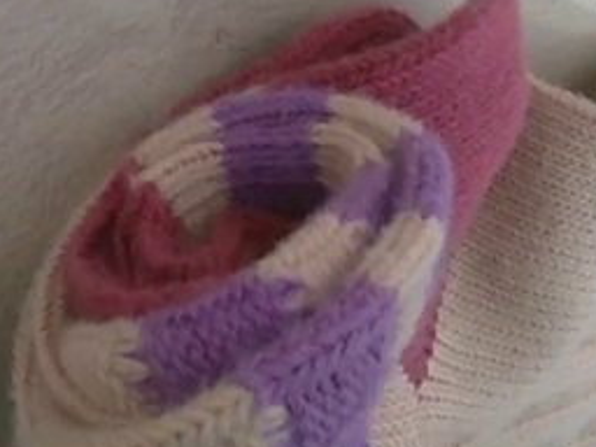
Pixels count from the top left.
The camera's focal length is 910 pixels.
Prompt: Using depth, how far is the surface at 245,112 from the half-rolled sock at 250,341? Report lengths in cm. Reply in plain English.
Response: Roughly 2.5 cm in a straight line.

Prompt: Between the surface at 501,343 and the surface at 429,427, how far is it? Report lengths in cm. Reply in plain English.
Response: Looks like 1.6 cm.

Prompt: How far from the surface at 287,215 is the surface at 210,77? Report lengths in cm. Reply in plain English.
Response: The distance is about 2.2 cm.

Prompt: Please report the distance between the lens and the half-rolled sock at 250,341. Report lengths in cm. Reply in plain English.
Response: Maybe 7.1 cm.

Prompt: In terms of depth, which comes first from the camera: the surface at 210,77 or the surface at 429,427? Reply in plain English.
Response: the surface at 210,77

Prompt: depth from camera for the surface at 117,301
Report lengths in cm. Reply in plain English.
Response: 7.3 cm from the camera.

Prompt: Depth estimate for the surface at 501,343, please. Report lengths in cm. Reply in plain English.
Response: The camera is 13.1 cm from the surface at 501,343.

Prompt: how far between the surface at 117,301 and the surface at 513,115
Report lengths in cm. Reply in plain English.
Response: Straight line: 5.9 cm.

